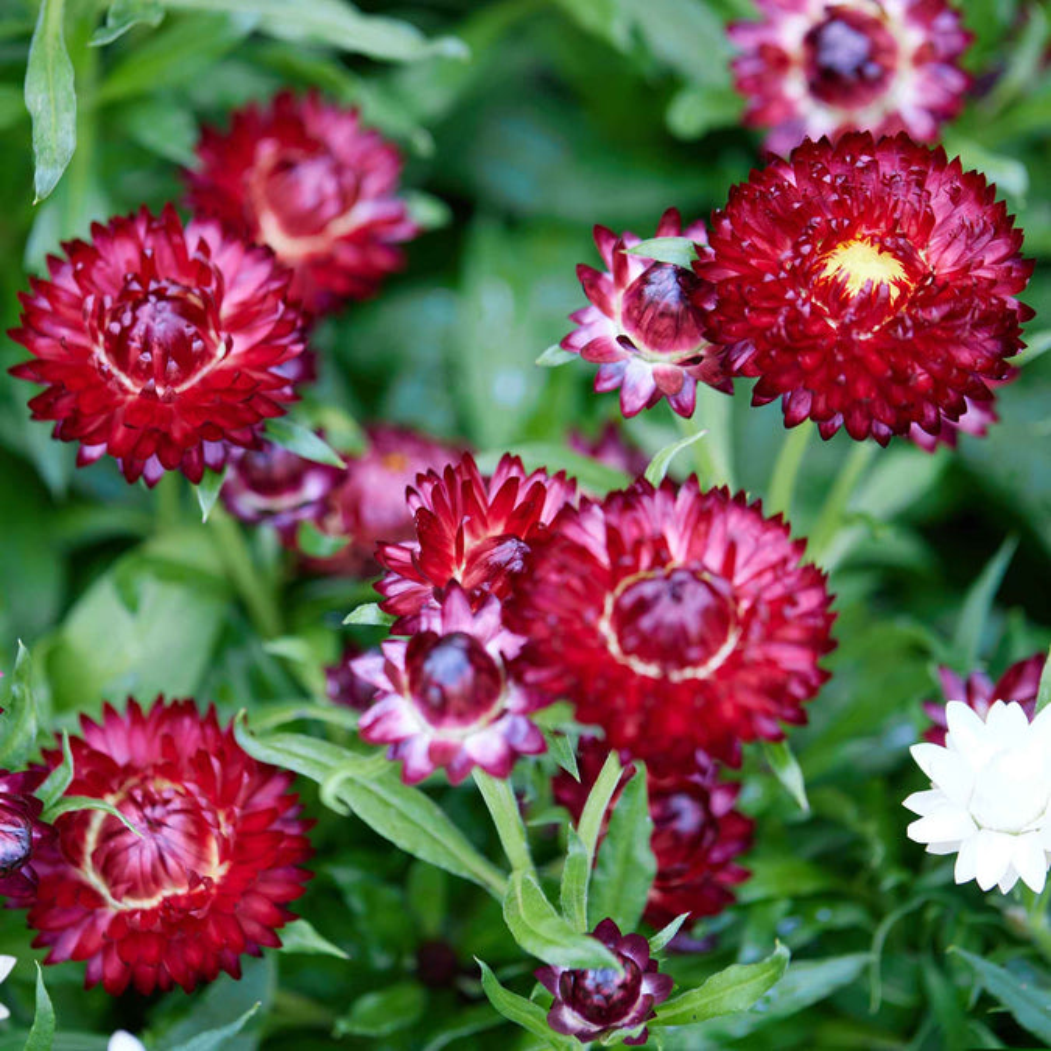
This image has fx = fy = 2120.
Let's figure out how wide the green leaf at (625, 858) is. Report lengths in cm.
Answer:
Just about 1.0 cm.
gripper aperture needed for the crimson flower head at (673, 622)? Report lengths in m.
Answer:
Around 0.044 m across.
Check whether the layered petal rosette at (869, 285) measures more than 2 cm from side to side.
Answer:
yes
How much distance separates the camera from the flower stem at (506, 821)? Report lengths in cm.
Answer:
It's 32.8 cm away.
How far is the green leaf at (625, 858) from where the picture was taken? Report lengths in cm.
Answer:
I'd estimate 34.5 cm.
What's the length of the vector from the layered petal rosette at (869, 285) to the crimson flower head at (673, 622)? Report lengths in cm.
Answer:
Best guess: 6.3 cm.
